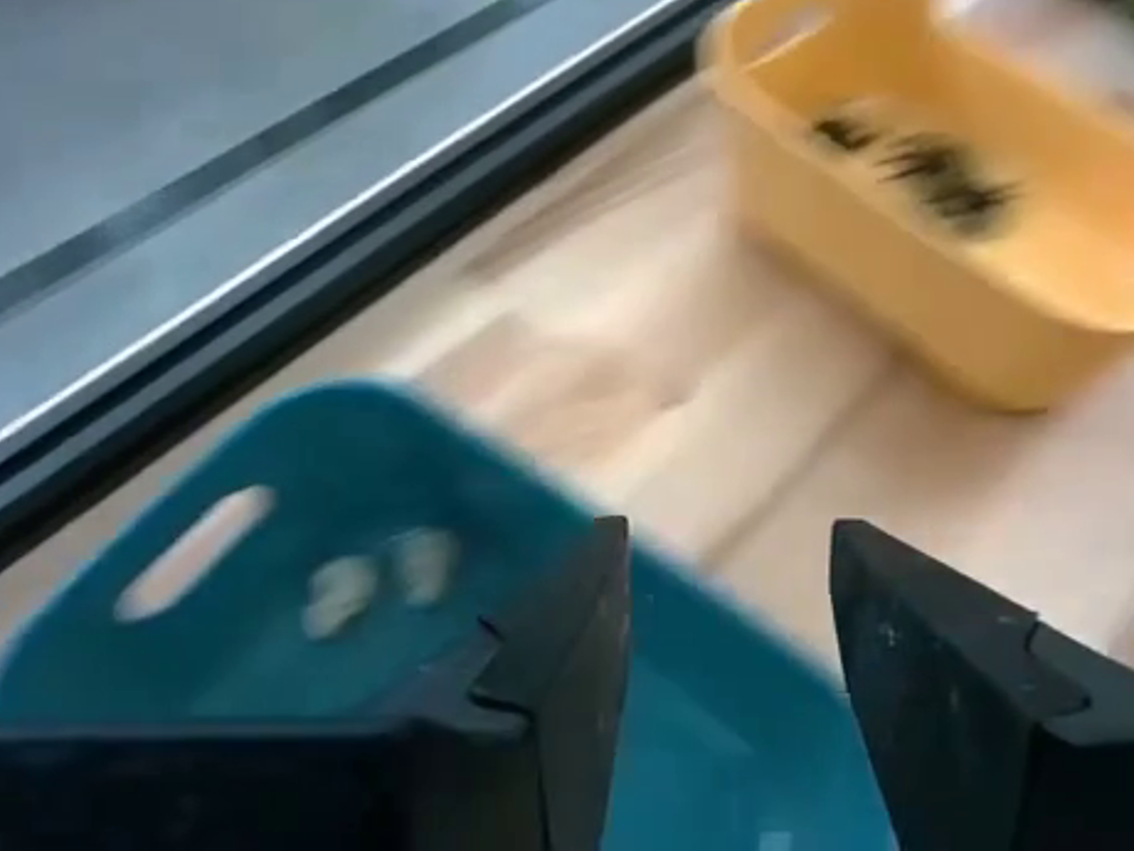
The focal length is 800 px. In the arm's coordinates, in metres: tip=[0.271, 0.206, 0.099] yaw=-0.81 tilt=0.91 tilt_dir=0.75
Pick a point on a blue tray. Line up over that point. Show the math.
Blue tray: at (743, 773)
Going straight down, the gripper lands at: (702, 688)
Offset right in the picture ≈ 0.011 m
Offset up in the picture ≈ -0.013 m
Picture right, in the arm's axes = (cos(yaw), sin(yaw)) = (cos(-0.81), sin(-0.81)) = (0.689, -0.724)
Picture up, in the arm's axes = (-sin(yaw), cos(yaw)) = (0.724, 0.689)
Move = offset right × picture right + offset up × picture up = 0.011 × (0.689, -0.724) + (-0.013) × (0.724, 0.689) = (-0.002, -0.017) m
Target = tip + move = (0.271, 0.206) + (-0.002, -0.017) = (0.269, 0.189) m
Length of the move = √((-0.002)² + (-0.017)²) = 0.017 m
Lined up to begin with (within 0.02 m)? 0.017 < 0.02, so yes
